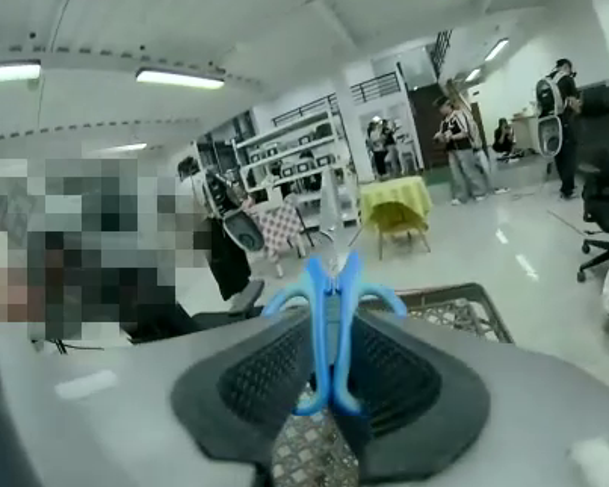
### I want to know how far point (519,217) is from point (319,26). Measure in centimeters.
338 cm.

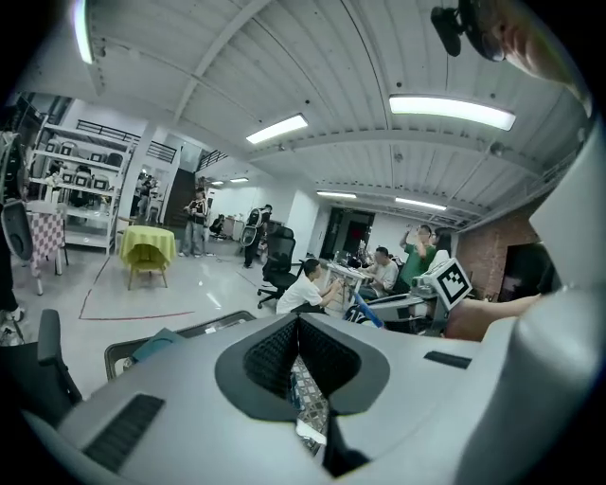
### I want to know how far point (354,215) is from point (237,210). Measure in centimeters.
433 cm.

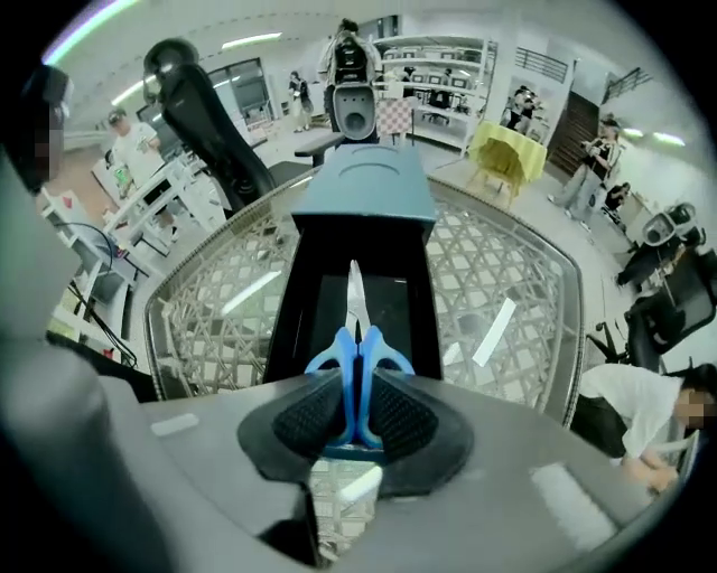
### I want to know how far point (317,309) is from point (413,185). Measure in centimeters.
19 cm.

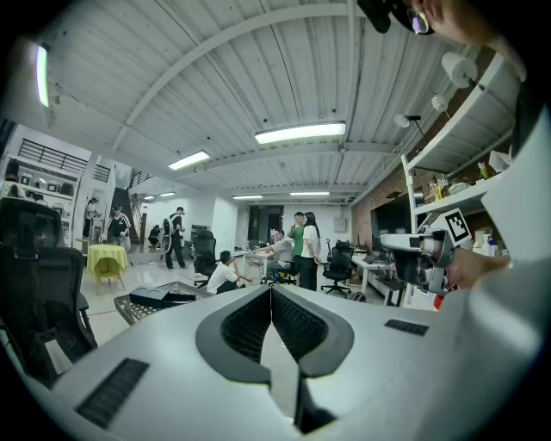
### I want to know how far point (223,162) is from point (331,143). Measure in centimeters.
233 cm.

